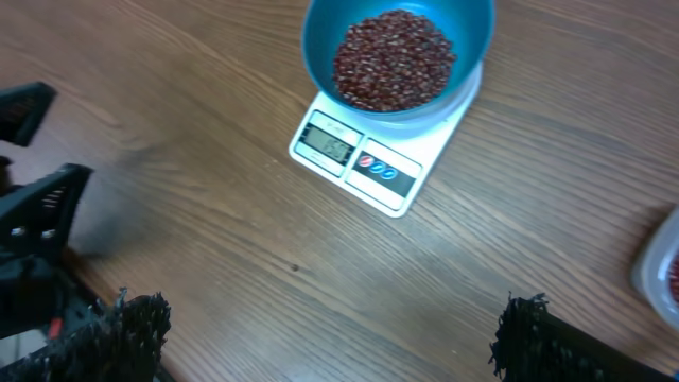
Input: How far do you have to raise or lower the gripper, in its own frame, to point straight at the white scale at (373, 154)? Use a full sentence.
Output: The TCP, moving up or down in the gripper's own frame to center on the white scale at (373, 154), needs to go 4.9 cm down.
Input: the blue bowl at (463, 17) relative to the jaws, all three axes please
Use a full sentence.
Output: Reaching the blue bowl means the fingers travel 11.9 cm right, 8.5 cm up and 29.4 cm forward.
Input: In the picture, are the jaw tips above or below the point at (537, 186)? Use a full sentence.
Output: The jaw tips appear below the point at (537, 186) in the picture.
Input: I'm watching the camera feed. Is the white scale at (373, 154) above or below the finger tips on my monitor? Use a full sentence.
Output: In the shot, the white scale at (373, 154) is above the finger tips.
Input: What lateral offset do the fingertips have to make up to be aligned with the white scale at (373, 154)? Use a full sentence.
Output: Taken left-right from the claw, the white scale is located 3.8 cm right.
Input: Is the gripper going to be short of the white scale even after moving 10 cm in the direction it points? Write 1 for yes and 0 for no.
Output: 1
